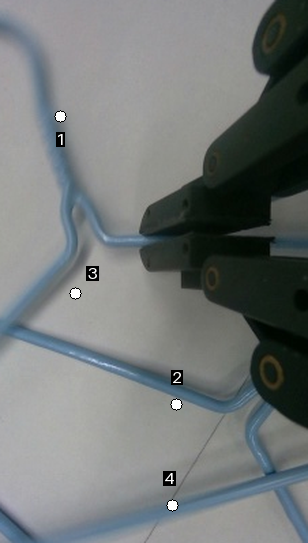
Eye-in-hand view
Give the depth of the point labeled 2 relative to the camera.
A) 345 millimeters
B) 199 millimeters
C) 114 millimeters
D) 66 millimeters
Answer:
C
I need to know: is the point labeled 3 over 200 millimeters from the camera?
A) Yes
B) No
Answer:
B
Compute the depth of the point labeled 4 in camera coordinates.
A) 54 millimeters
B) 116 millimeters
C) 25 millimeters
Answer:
B
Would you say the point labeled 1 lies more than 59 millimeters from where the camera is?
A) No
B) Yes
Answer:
B
